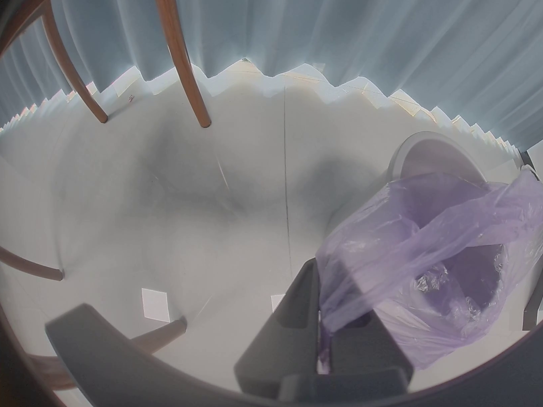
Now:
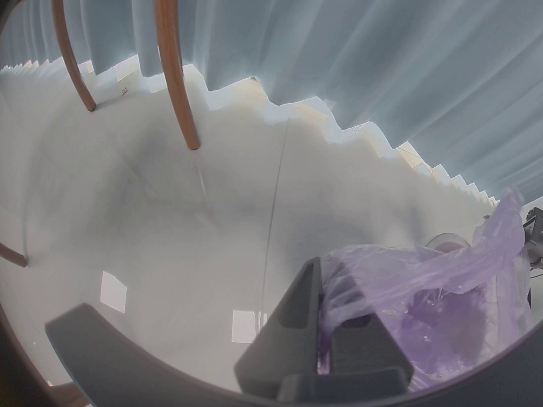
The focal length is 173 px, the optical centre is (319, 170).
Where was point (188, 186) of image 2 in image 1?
[208, 158]
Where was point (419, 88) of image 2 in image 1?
[398, 36]
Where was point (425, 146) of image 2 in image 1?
[418, 91]
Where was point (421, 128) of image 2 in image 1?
[408, 74]
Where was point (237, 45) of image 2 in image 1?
[225, 32]
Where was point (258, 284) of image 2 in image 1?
[284, 229]
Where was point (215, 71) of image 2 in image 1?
[210, 59]
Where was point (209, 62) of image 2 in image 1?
[204, 52]
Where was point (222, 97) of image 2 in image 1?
[221, 81]
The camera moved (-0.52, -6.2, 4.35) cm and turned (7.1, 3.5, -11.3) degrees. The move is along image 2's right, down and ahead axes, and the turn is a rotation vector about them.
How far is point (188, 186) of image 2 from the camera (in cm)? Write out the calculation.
Same point in image 1: (208, 158)
Lens distortion: too large to triangulate
Depth: about 27.2 cm
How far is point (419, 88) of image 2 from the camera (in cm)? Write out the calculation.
Same point in image 1: (398, 36)
Lens distortion: too large to triangulate
Depth: about 41.5 cm
